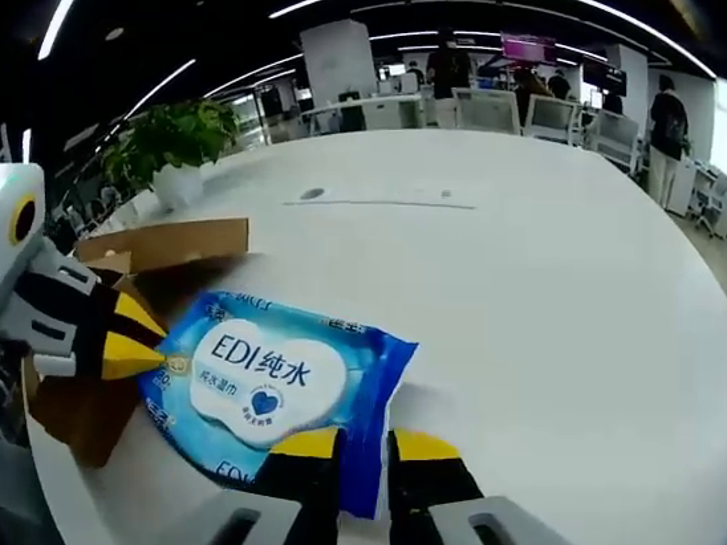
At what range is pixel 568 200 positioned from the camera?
33.9 cm

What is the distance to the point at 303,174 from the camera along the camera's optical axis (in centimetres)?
57.0

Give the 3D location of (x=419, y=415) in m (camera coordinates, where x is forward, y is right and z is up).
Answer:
(0.147, 0.033, -0.083)

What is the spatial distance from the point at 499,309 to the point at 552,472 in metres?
0.13

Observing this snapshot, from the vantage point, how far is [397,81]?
4542 millimetres

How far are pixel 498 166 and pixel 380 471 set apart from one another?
1.752ft

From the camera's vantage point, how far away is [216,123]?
1.865 feet

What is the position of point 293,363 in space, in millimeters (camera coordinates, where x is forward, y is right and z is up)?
(150, -40, -52)

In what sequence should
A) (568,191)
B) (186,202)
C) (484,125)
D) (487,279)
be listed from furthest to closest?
(484,125) → (186,202) → (568,191) → (487,279)

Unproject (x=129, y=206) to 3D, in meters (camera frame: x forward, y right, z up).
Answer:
(0.592, -0.678, 0.214)

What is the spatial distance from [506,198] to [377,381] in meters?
0.34

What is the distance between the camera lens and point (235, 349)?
16.2 centimetres

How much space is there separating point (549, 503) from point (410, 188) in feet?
1.34

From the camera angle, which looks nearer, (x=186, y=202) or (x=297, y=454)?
(x=297, y=454)

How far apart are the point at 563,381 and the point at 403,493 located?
15.0 cm

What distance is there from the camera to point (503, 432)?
0.13m

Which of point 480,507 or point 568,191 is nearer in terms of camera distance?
point 480,507

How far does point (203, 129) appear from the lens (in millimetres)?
536

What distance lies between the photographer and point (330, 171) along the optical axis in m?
0.55

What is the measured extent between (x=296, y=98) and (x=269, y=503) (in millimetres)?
6409

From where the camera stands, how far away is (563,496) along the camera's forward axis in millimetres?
84

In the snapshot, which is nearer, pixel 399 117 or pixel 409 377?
pixel 409 377

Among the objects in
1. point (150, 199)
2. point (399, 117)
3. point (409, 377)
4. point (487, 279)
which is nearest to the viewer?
point (409, 377)
